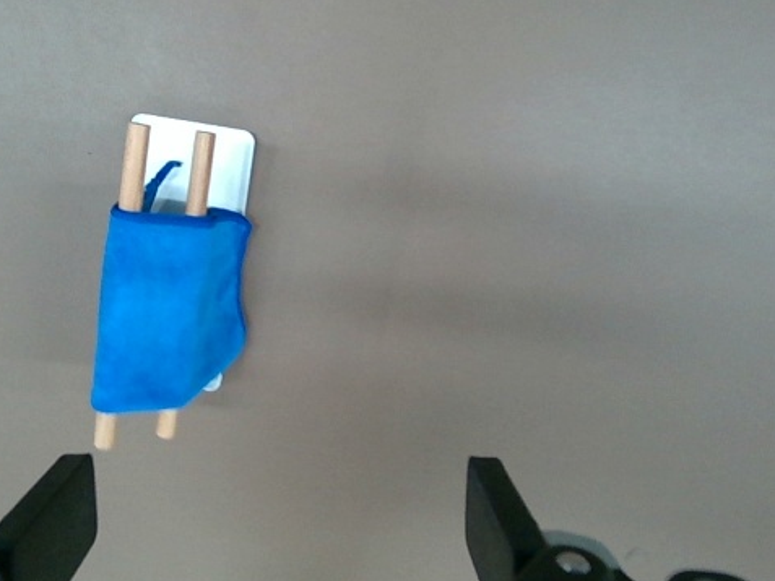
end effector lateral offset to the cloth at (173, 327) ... 9.9 centimeters left
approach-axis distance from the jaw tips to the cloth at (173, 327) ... 30.2 centimeters
